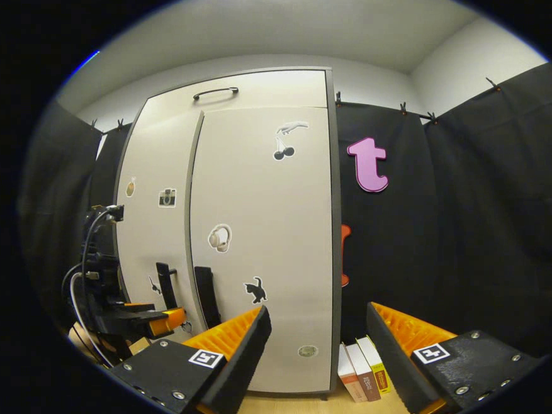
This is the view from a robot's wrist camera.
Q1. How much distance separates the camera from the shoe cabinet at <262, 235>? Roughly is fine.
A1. roughly 0.34 metres

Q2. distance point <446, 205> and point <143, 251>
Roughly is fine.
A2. roughly 1.14 metres

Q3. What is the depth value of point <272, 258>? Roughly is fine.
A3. roughly 0.33 metres

